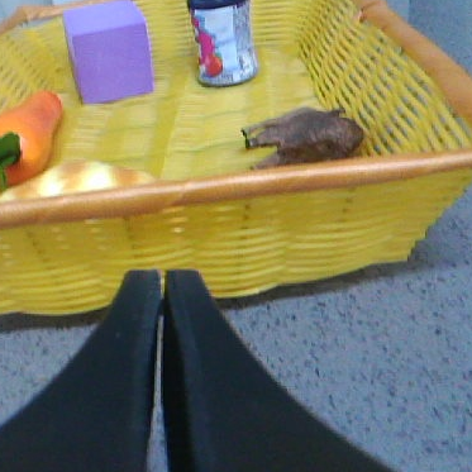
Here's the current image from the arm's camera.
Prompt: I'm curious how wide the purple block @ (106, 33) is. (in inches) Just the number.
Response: 2.4

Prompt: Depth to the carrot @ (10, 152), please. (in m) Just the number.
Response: 0.355

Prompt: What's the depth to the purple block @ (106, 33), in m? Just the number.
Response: 0.460

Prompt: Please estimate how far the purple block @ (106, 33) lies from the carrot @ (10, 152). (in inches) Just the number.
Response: 5.7

